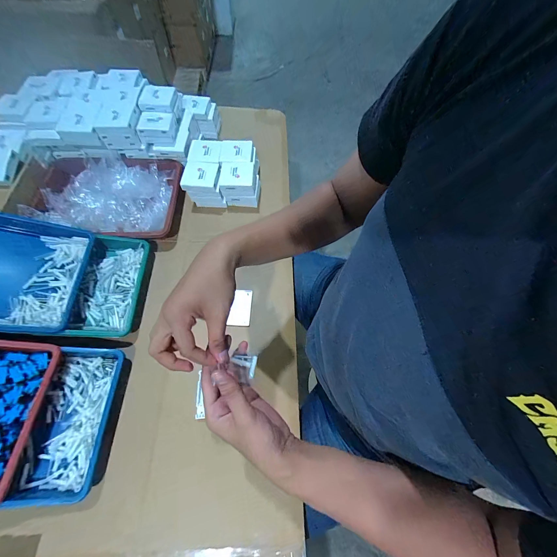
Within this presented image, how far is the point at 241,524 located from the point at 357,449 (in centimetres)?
24.0

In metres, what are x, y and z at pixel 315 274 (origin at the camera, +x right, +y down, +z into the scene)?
(0.088, -0.011, 0.609)

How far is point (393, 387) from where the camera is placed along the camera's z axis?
0.830ft

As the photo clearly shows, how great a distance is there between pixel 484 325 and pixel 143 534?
1.920 feet

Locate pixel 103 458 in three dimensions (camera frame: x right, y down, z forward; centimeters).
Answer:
(-31.0, 31.8, 45.0)

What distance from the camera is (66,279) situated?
53.4 cm

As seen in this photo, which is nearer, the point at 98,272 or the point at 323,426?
the point at 323,426

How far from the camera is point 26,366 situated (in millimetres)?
444

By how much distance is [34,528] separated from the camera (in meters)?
0.403

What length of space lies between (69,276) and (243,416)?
50.4cm

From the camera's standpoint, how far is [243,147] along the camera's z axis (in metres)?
0.701

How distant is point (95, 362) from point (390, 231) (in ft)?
1.873

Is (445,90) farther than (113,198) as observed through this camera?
No

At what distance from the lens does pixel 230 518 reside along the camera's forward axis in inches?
17.72

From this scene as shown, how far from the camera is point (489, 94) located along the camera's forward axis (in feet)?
0.608

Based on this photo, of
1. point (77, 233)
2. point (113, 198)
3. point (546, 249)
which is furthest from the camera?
point (113, 198)

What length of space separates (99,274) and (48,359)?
0.195 meters

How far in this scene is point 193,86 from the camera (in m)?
2.034

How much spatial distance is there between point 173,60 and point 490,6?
7.195 ft

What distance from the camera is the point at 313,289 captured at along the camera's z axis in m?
0.609

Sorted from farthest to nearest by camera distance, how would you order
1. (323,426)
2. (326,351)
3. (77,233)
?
(77,233), (323,426), (326,351)

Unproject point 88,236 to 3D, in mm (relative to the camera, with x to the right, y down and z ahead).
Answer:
(-426, -95, 571)

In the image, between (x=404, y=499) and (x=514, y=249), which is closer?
(x=514, y=249)
